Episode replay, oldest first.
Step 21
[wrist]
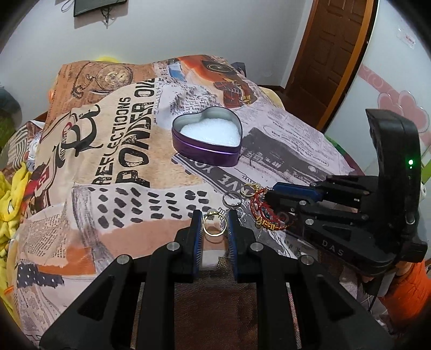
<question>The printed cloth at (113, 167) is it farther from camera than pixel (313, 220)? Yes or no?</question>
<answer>Yes</answer>
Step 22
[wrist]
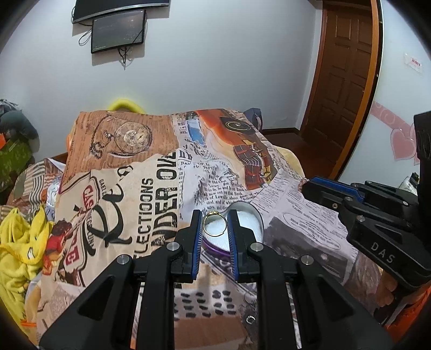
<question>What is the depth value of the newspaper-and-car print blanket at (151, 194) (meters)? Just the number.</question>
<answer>0.285</answer>
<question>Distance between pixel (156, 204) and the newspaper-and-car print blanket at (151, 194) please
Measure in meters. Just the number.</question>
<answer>0.025</answer>
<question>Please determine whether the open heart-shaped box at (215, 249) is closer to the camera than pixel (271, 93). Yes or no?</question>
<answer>Yes</answer>
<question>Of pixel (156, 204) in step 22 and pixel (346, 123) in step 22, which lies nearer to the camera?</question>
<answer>pixel (156, 204) in step 22</answer>
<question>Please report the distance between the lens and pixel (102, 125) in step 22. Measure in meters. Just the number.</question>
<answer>0.444</answer>
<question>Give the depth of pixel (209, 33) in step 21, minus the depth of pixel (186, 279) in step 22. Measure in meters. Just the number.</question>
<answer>0.979</answer>
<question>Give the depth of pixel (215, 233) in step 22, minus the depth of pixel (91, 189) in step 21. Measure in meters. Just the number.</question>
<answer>0.106</answer>
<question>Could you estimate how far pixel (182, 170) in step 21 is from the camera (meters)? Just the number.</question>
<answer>0.203</answer>
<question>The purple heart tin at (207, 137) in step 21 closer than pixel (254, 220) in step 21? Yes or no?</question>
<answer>No</answer>
